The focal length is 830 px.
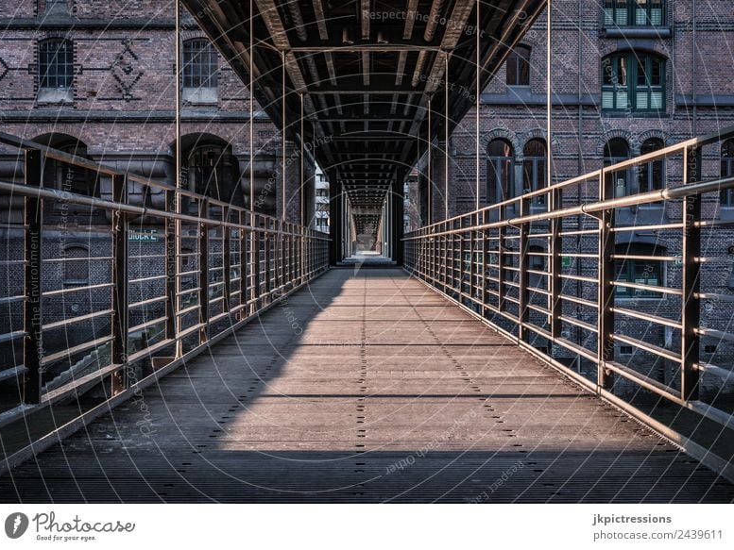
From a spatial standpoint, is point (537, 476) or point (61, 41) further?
point (61, 41)

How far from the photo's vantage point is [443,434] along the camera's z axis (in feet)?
12.8

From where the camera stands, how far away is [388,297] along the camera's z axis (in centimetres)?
1364

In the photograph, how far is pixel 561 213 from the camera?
17.8 feet

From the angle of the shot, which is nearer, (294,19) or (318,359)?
(318,359)

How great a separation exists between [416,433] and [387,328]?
4.82 metres

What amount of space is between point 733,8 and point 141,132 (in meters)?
18.3

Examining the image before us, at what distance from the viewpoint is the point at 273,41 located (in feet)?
39.3

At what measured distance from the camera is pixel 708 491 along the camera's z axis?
2966mm

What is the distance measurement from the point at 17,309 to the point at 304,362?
1944cm

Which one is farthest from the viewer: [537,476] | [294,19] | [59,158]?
[294,19]

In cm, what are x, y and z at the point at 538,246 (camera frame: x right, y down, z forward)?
(530, -87, 2569)

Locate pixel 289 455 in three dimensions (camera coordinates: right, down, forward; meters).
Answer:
(-0.33, 0.77, 3.53)

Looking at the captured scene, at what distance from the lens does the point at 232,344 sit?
24.1ft

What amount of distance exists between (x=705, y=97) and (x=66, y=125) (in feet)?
63.1

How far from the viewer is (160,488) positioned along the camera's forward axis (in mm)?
3040

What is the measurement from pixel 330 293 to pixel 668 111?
15517 mm

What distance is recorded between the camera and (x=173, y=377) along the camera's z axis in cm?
558

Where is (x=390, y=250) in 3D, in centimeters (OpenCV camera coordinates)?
(124, -129, 4372)

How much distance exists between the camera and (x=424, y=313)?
34.5 ft

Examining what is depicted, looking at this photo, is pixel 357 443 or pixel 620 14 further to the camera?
pixel 620 14

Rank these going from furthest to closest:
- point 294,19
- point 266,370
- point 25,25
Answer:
point 25,25 > point 294,19 > point 266,370

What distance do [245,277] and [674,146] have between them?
6.15 meters
